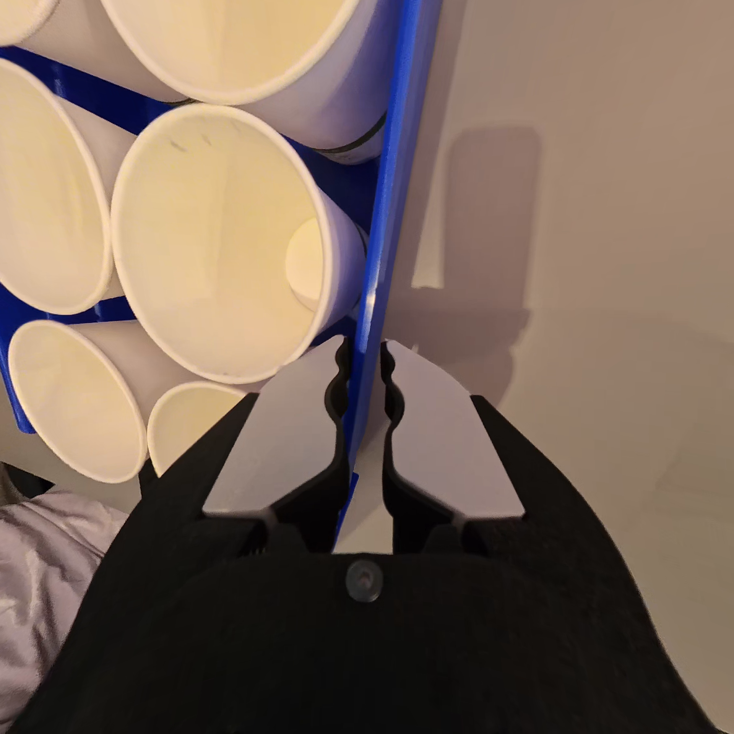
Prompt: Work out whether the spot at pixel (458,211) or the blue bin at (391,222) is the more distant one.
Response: the spot at pixel (458,211)

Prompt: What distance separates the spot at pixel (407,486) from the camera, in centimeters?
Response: 6.8 centimeters

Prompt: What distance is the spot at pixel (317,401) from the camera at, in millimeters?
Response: 91 millimeters

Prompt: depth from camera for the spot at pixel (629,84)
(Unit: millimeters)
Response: 145 millimeters

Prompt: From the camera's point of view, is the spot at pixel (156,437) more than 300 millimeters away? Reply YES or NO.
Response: NO

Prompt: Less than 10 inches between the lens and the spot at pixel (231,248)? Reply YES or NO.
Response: YES

